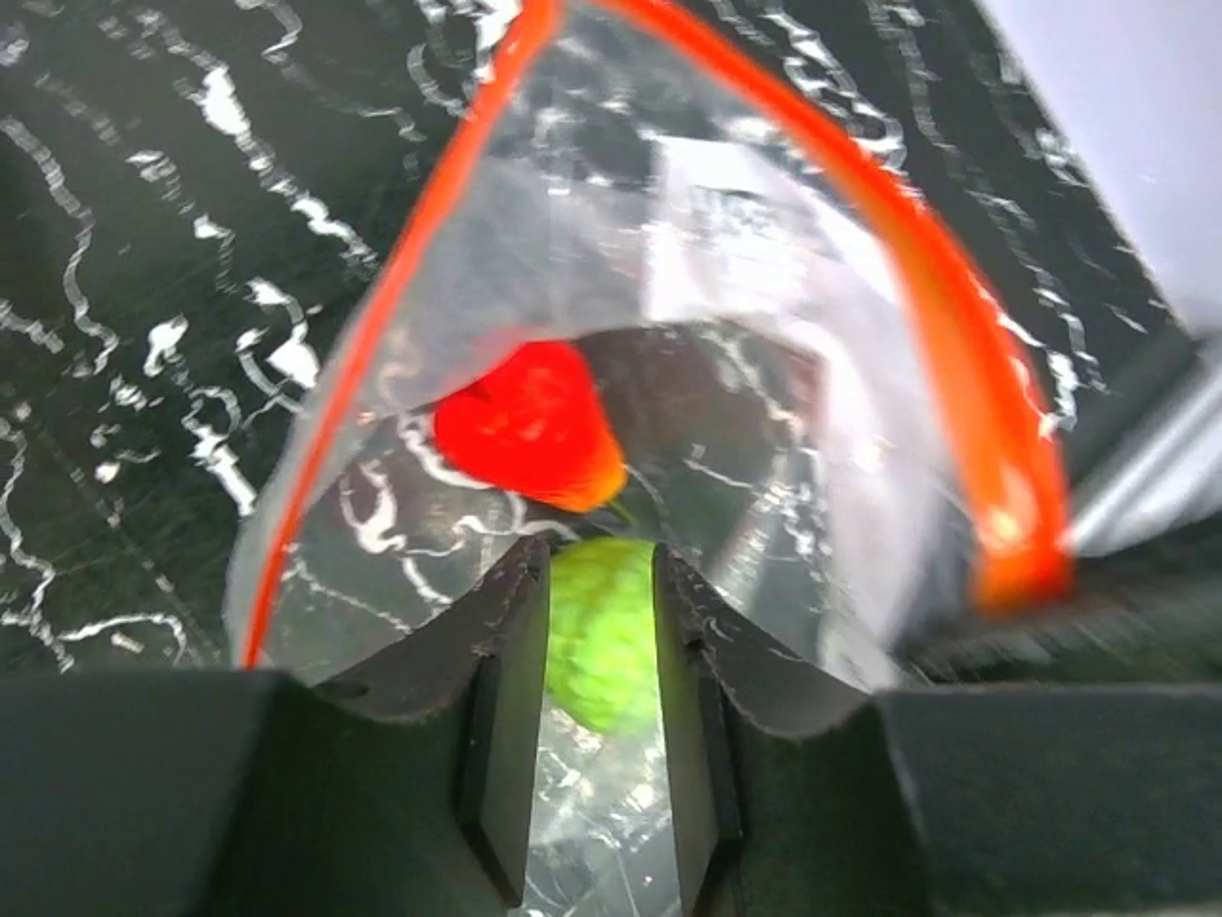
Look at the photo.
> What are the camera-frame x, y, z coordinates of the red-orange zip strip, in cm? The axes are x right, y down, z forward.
(5.0, 0.1, 9.2)
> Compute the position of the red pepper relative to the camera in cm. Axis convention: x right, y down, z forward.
(-3.1, -1.3, 27.3)
